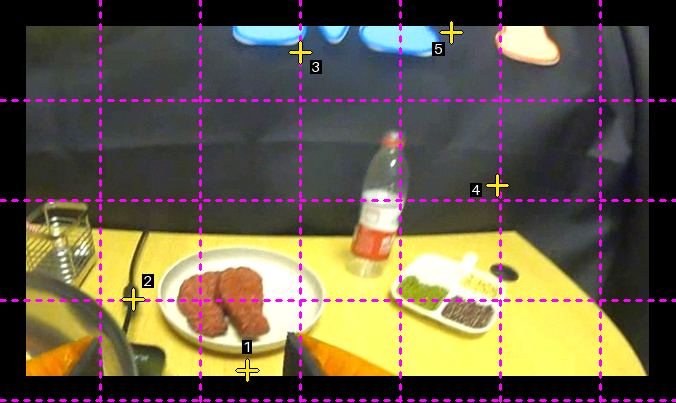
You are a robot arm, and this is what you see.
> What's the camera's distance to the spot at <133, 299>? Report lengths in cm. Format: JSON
{"result_cm": 35.3}
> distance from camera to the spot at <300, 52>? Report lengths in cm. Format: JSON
{"result_cm": 50.7}
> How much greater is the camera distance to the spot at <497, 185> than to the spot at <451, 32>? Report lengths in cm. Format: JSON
{"result_cm": 11.7}
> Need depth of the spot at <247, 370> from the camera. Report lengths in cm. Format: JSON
{"result_cm": 32.5}
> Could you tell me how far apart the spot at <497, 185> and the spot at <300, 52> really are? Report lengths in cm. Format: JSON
{"result_cm": 45.7}
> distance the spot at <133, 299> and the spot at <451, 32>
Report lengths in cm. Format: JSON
{"result_cm": 66.8}
